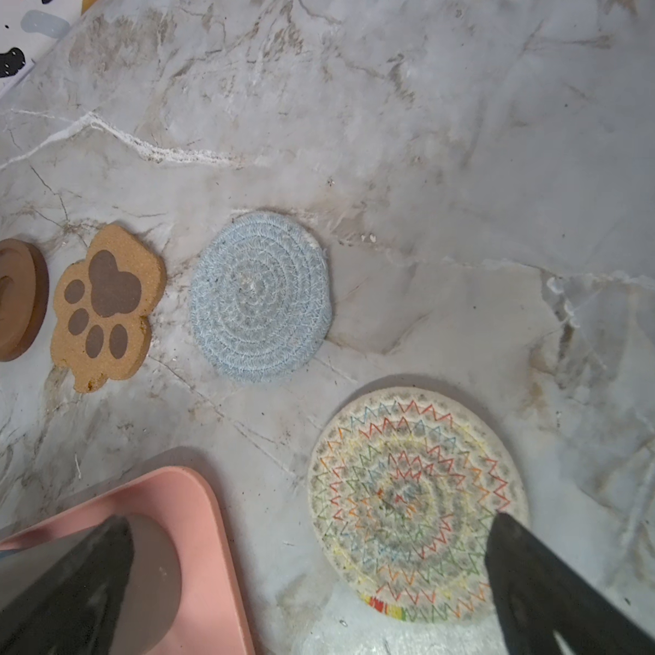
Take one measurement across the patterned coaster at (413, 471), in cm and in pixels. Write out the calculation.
Physical size ≈ 10.6 cm
Edges: (370, 605), (456, 402)
Apparent size = √((456 - 370)² + (605 - 402)²) = 220 px
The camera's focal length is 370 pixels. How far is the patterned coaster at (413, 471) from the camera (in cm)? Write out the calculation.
Distance from the camera = focal length · physical size / apparent size = 370 · 10.6 / 220 = 17.8 cm
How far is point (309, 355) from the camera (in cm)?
22.3
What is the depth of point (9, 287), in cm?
34.3
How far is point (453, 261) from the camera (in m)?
0.197
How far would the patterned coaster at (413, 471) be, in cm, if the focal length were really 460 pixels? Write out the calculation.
Distance from the camera = focal length · physical size / apparent size = 460 · 10.6 / 220 = 22.2 cm
